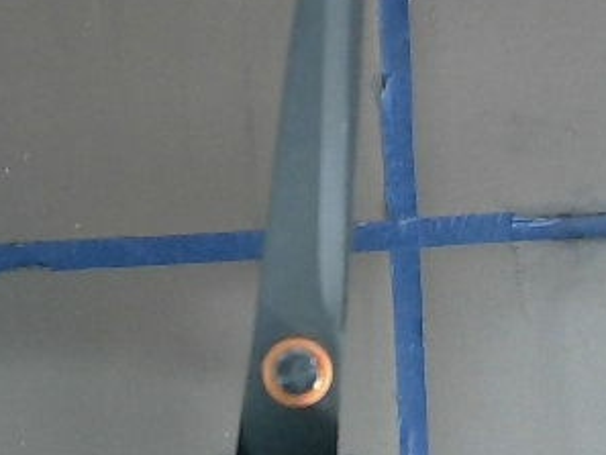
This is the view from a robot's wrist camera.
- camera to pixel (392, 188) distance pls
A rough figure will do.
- ~328 millimeters.
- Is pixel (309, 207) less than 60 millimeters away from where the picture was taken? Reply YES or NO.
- NO.
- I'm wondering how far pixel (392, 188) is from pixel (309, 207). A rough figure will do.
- ~185 millimeters.
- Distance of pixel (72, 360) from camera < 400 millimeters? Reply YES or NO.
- YES.
